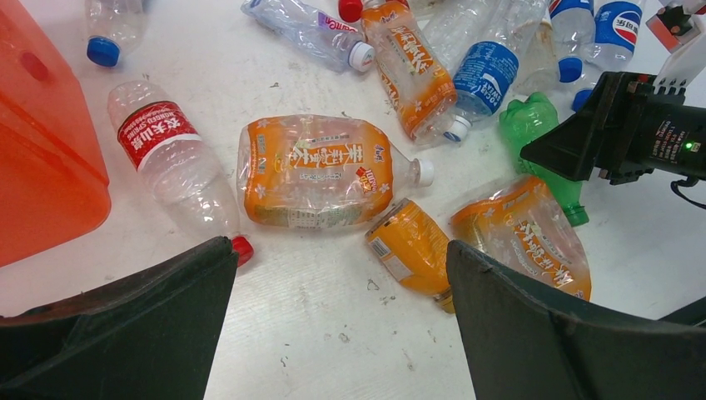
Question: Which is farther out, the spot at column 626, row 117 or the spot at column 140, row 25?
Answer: The spot at column 140, row 25.

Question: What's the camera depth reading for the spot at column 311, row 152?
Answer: 35.2cm.

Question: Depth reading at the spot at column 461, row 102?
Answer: 42.6cm.

